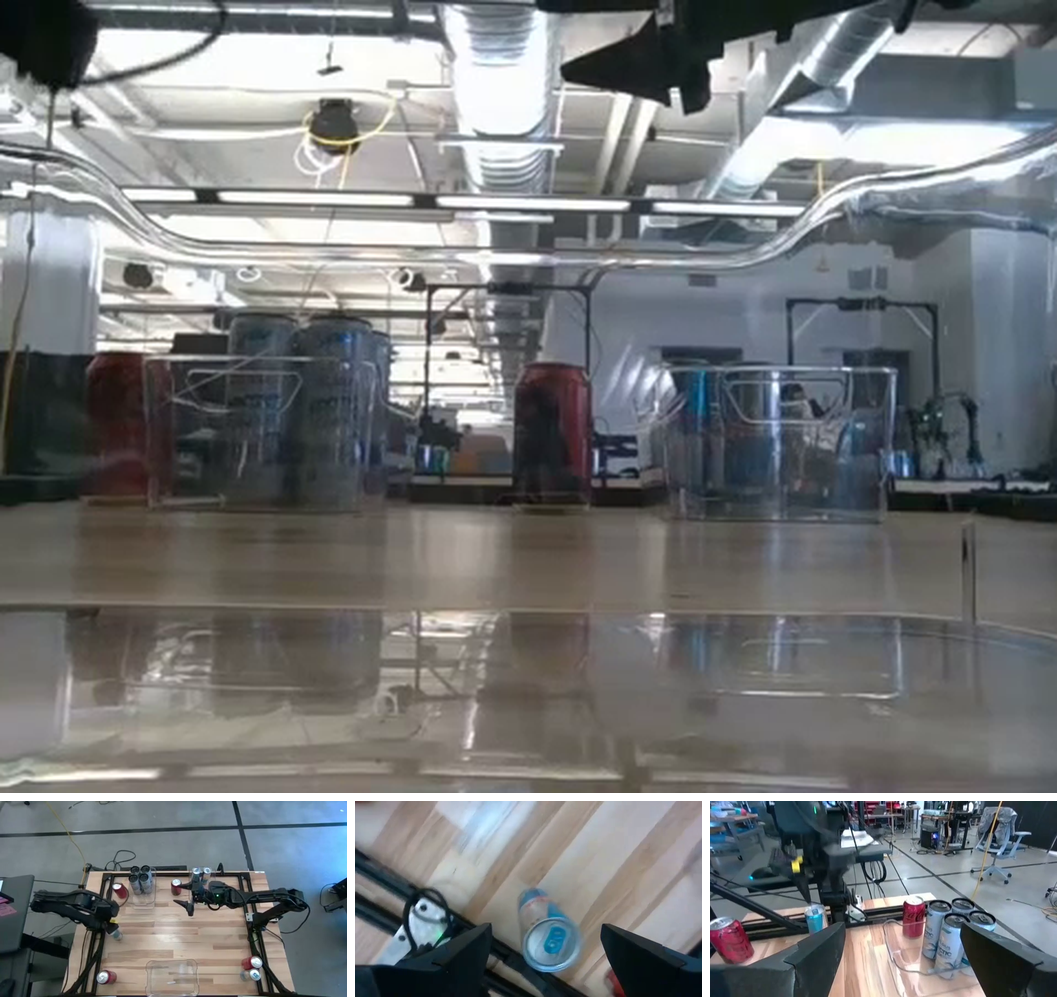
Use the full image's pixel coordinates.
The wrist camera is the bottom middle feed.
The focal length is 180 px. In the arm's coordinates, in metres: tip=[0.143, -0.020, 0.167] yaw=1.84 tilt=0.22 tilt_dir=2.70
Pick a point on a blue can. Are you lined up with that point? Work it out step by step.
Blue can: at (548, 934)
Going straight down, the gripper lands at: (528, 904)
Offset right in the image ≈ 0.011 m
Offset up in the image ≈ -0.017 m
Image right, in the arm's axes = (cos(yaw), sin(yaw)) = (cos(1.84), sin(1.84)) = (-0.266, 0.964)
Image up, in the arm's axes = (-sin(yaw), cos(yaw)) = (-0.964, -0.266)
Move = offset right · image right + offset up · image up = 0.011 · (-0.266, 0.964) + (-0.017) · (-0.964, -0.266) = (0.013, 0.015) m
Target = tip + move = (0.143, -0.020) + (0.013, 0.015) = (0.156, -0.005) m
Length of the move = √(0.013² + 0.015²) = 0.01985 m
Lined up (within 0.02 m)? 0.01985 < 0.02, so yes
